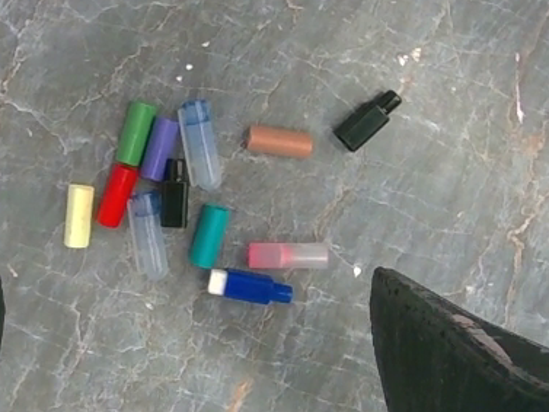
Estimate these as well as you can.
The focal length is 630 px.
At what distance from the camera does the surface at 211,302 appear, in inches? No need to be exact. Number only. 13
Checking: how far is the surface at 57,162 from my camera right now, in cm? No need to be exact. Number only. 30
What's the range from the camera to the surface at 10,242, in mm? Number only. 305
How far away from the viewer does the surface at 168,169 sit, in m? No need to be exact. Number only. 0.30
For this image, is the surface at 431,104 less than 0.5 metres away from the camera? Yes
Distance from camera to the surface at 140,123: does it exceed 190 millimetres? Yes
